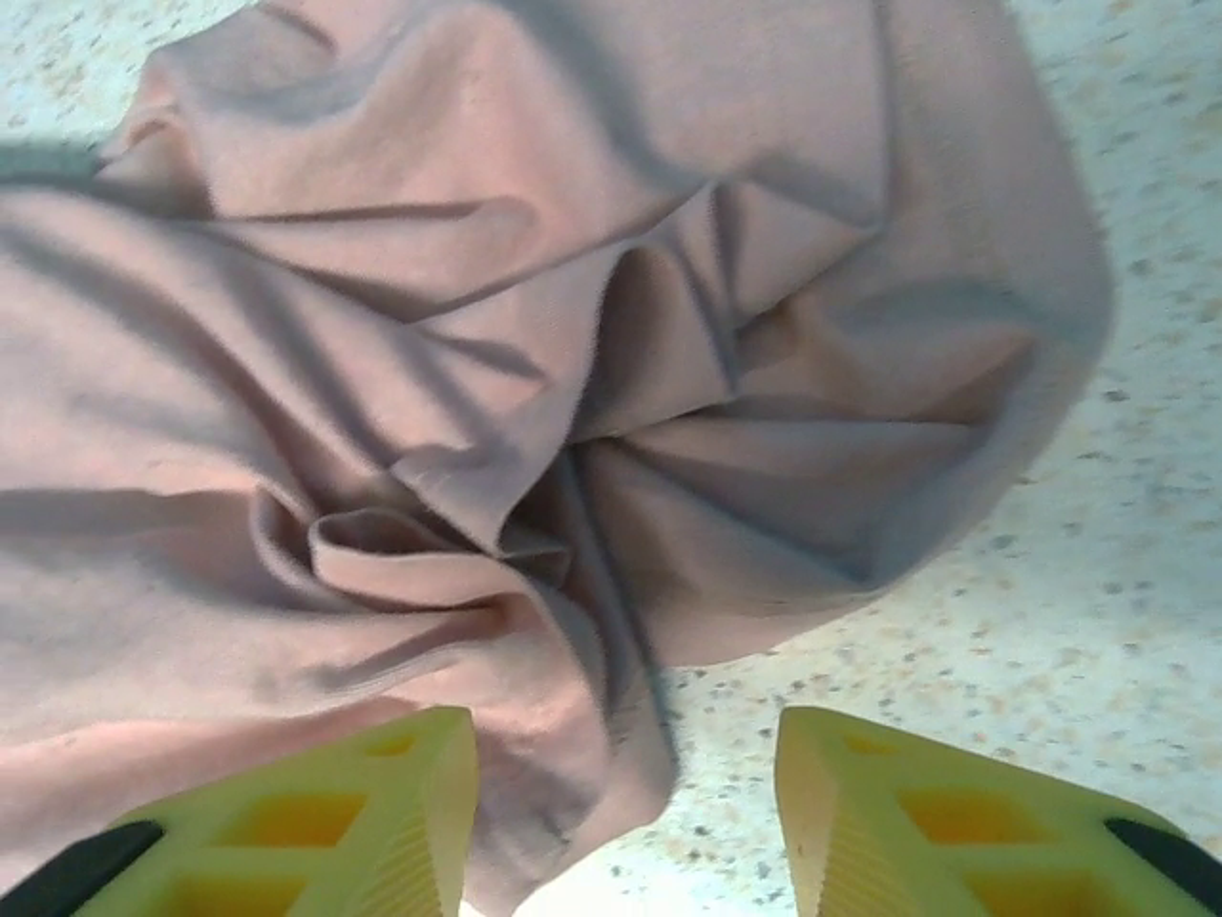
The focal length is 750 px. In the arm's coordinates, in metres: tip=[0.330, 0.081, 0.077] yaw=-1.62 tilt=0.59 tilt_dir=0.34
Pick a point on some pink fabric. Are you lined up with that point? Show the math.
Pink fabric: pixel (499, 358)
Where the gripper would land: (698, 657)
Gap right in the picture ≈ -0.038 m
Gap up in the picture ≈ 0.061 m
Picture right, in the arm's axes = (cos(yaw), sin(yaw)) = (cos(-1.62), sin(-1.62)) = (-0.049, -0.999)
Picture up, in the arm's axes = (-sin(yaw), cos(yaw)) = (0.999, -0.049)
Move = gap right × picture right + gap up × picture up = -0.038 × (-0.049, -0.999) + 0.061 × (0.999, -0.049) = (0.063, 0.035) m
New position = tip + move = (0.330, 0.081) + (0.063, 0.035) = (0.393, 0.116) m
Distance to move = √(0.063² + 0.035²) = 0.072 m
Lined up (within 0.02 m)? 0.072 ≥ 0.02, so no
